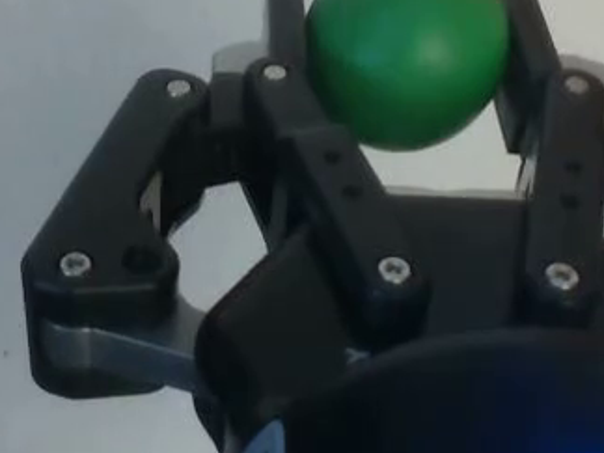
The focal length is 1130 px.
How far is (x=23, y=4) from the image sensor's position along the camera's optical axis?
46.3 centimetres

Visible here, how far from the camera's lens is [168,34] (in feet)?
1.54

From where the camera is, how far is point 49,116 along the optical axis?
0.50 metres

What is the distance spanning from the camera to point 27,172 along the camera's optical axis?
51.5cm

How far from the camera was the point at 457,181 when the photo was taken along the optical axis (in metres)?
0.51

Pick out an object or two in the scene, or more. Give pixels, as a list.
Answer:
- green ball (407,43)

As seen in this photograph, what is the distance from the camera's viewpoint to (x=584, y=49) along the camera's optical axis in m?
0.47

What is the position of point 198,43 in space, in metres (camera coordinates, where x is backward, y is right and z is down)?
(-0.472, -0.043, -0.077)

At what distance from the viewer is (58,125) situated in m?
0.50

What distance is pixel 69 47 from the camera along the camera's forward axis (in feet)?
1.56

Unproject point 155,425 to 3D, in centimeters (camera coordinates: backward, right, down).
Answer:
(-61.6, -7.9, 10.8)
